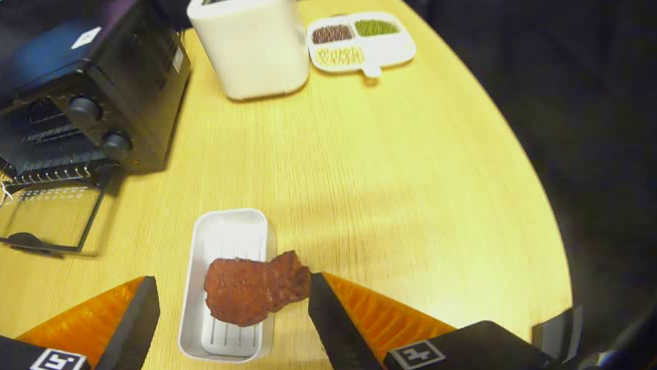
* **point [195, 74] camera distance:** 495 mm
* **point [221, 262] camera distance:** 274 mm
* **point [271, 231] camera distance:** 302 mm
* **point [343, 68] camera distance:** 434 mm
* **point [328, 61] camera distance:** 450 mm
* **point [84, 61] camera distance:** 226 mm
